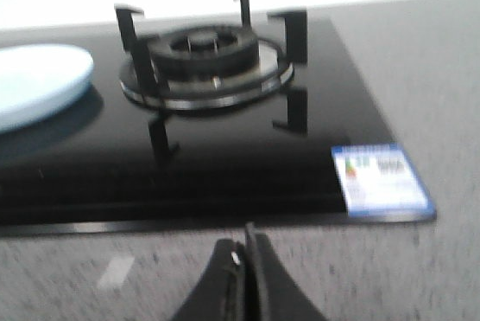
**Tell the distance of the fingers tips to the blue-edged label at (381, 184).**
roughly 16 cm

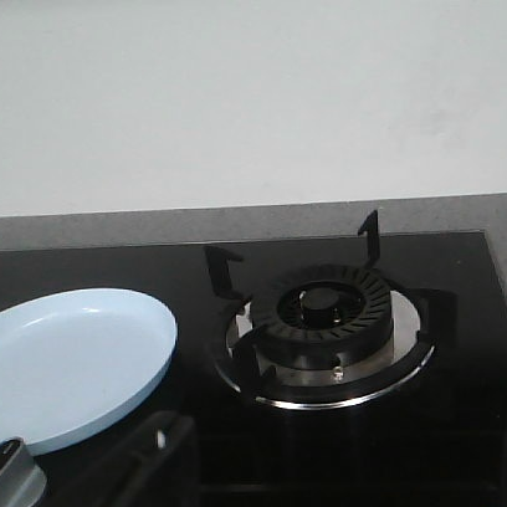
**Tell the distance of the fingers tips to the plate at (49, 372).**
roughly 41 cm

